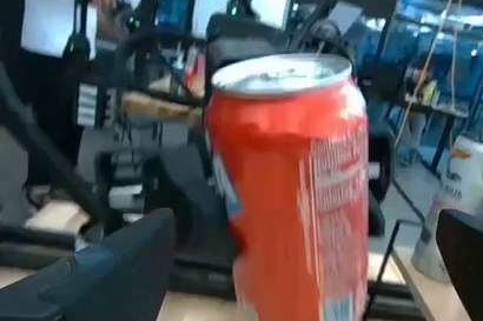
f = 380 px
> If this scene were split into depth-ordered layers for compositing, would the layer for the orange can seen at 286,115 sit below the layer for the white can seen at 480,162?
no
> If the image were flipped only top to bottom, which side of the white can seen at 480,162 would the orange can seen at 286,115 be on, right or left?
left
